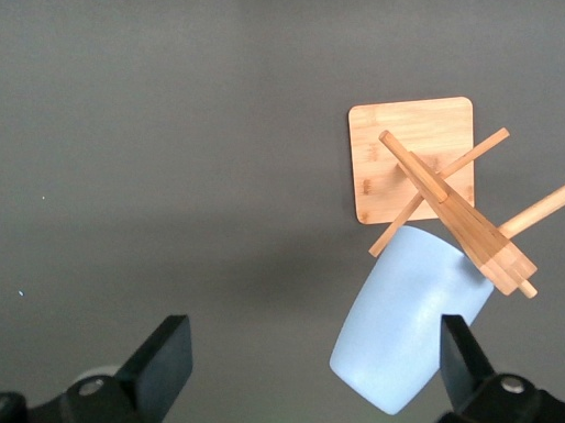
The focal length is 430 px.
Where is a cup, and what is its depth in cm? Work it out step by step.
Location: (423, 279)
Opposite edges: (354, 389), (454, 249)
Size in the image = sqrt((454 - 354)^2 + (389 - 249)^2) = 172 px
Real size: about 10.7 cm
Depth = focal length * real size / size in the image = 430 * 10.7 / 172 = 26.8 cm
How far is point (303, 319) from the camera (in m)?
0.629
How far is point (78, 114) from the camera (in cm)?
56.1
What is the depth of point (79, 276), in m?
0.609
